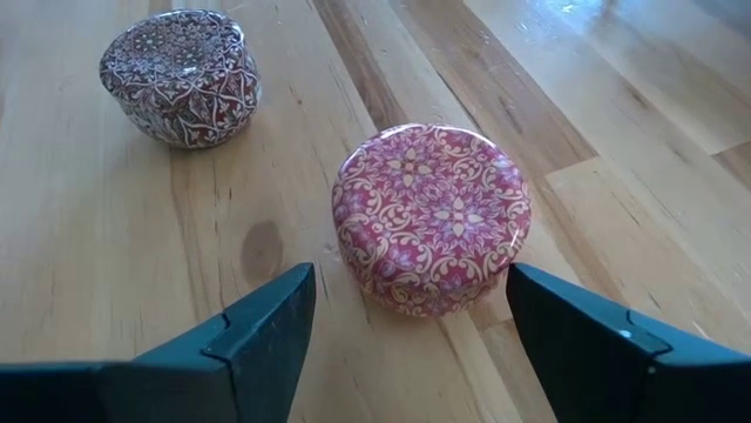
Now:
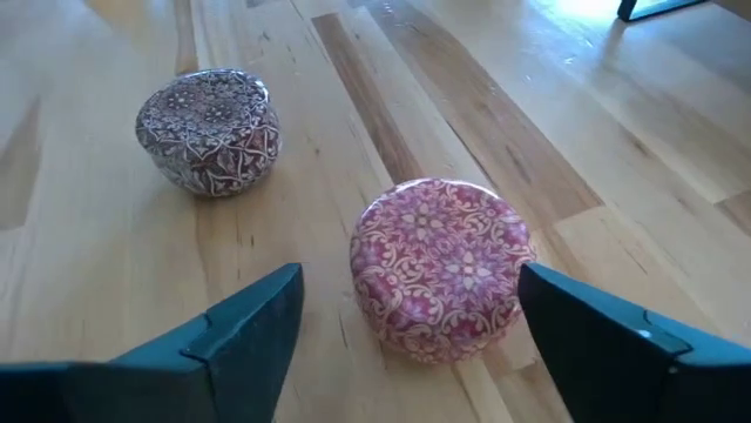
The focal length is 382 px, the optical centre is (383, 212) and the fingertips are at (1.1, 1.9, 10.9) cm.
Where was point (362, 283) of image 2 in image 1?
[345, 232]
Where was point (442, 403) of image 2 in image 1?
[427, 357]
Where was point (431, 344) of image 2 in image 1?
[419, 294]
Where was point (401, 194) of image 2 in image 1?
[387, 140]
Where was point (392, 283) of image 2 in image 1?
[377, 231]
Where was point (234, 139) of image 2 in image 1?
[206, 82]
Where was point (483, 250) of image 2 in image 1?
[474, 196]
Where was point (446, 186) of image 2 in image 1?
[434, 130]
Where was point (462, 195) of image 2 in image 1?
[452, 140]
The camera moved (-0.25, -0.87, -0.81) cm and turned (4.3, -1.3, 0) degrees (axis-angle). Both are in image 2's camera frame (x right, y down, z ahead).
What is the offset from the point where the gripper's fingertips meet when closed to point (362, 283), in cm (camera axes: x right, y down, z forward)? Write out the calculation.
In image 1: (345, 232)
Lens distortion: small
With the camera's turn undone = (345, 232) rotated by (-4.3, 1.3, 0) degrees = (354, 261)
Parallax in y = 261 − 283 = -22 px
Pixels from centre = 261 − 212 = 49 px
Depth = (focal length × move down − pixels from centre × move ahead) / parallax = (382 × (-0.87) − 49 × (-0.81)) / (-22) = (-332.34 − (-39.69)) / (-22) = -292.65 / (-22) = 13.3 cm
Right of the camera = (x − centre x) × depth / focal length = (362 − 383) × 13.3 / 382 = -0.7 cm
Down from the camera = (y − centre y) × depth / focal length = (283 − 212) × 13.3 / 382 = 2.5 cm
Offset = (right, down, depth) − fingertips = (-0.7, 2.5, 13.3) − (1.1, 1.9, 10.9) = (-1.8, 0.6, 2.4) cm
If I closed now, would that point be between the fingertips? no
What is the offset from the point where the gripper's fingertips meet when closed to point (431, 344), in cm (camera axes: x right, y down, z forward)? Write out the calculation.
In image 1: (419, 294)
Lens distortion: small
With the camera's turn undone = (419, 294) rotated by (-4.3, 1.3, 0) degrees = (429, 325)
Parallax in y = 325 − 344 = -19 px
Pixels from centre = 325 − 212 = 113 px
Depth = (focal length × move down − pixels from centre × move ahead) / parallax = (382 × (-0.87) − 113 × (-0.81)) / (-19) = (-332.34 − (-91.53)) / (-19) = -240.81 / (-19) = 12.7 cm
Right of the camera = (x − centre x) × depth / focal length = (431 − 383) × 12.7 / 382 = 1.6 cm
Down from the camera = (y − centre y) × depth / focal length = (344 − 212) × 12.7 / 382 = 4.4 cm
Offset = (right, down, depth) − fingertips = (1.6, 4.4, 12.7) − (1.1, 1.9, 10.9) = (0.5, 2.5, 1.8) cm
If I closed now, would that point be between the fingertips? no
